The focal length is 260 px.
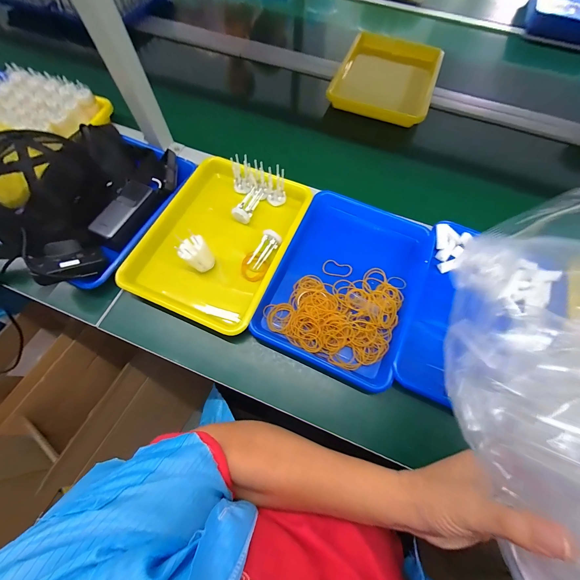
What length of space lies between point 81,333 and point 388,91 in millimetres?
1151

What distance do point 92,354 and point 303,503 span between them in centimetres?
77.7

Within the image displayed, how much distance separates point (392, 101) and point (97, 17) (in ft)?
2.42

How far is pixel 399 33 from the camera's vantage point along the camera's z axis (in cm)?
107.1

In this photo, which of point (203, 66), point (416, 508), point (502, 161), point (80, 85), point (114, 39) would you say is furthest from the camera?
point (203, 66)

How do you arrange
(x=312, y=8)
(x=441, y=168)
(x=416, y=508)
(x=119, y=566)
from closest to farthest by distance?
(x=119, y=566)
(x=416, y=508)
(x=441, y=168)
(x=312, y=8)

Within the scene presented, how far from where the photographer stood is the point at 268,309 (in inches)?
18.13

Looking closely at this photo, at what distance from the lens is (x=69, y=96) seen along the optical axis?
577mm

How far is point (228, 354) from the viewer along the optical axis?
17.49 inches

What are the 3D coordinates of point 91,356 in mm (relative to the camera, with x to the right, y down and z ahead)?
(-590, 199, 779)

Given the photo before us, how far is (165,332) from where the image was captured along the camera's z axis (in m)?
0.47

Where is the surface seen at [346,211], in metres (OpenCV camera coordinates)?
(0.117, -0.162, 0.540)

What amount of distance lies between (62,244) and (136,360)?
0.37 m

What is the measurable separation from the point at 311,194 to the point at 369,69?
1.747 feet

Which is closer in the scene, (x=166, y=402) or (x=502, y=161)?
(x=502, y=161)

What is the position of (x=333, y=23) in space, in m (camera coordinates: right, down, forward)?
(0.174, -1.075, 1.057)

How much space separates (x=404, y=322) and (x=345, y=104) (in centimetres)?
58.4

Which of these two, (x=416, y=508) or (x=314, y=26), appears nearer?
(x=416, y=508)

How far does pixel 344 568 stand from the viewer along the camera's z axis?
0.26 m

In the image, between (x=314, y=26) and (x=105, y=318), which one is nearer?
(x=105, y=318)

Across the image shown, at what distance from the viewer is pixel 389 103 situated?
0.80m

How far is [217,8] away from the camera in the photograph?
1.39 meters

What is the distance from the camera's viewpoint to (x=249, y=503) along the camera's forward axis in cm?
29.5
